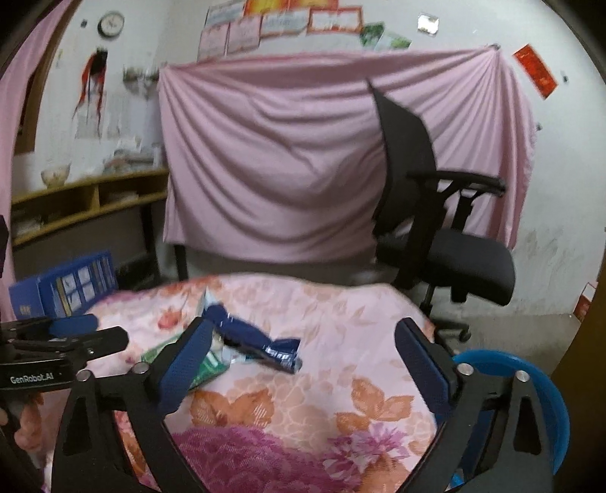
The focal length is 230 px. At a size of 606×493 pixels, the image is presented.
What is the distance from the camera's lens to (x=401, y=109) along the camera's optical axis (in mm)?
648

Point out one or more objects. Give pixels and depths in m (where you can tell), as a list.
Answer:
- green packet (206, 370): 0.179 m
- blue bin (537, 383)
- blue wrapper (253, 337): 0.216 m
- black office chair (435, 212): 0.429 m

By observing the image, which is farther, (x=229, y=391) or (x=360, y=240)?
(x=360, y=240)

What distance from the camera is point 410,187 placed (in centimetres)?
62.3

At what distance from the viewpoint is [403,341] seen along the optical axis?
9.4 cm

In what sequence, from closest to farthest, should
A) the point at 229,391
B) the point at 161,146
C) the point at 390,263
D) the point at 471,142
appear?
the point at 229,391 → the point at 390,263 → the point at 471,142 → the point at 161,146

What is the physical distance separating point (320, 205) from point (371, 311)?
77.7 centimetres

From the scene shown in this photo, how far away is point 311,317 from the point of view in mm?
272

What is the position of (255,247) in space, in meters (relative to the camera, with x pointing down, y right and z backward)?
(-0.028, -0.214, -1.097)

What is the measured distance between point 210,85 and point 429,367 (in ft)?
4.31

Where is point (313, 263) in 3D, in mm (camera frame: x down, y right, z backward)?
(49, 61, -1132)

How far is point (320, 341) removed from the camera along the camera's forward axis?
0.24m

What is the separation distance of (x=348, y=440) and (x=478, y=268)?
0.50 m

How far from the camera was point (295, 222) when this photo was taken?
1037 mm

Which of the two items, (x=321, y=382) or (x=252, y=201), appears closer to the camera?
(x=321, y=382)

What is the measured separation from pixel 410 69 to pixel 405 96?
5.94 inches

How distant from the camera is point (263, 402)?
162 millimetres

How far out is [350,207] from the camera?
3.185ft
